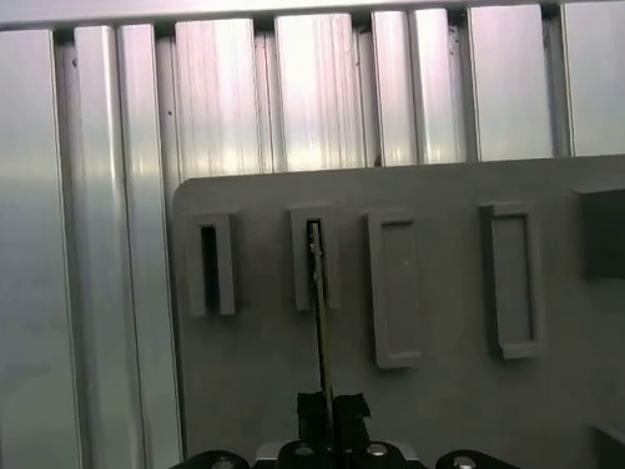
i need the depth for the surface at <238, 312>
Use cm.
19 cm
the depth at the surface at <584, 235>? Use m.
0.20 m
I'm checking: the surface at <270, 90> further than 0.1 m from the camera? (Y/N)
Y
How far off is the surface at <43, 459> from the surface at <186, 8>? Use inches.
7 in
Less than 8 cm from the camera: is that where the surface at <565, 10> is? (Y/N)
N
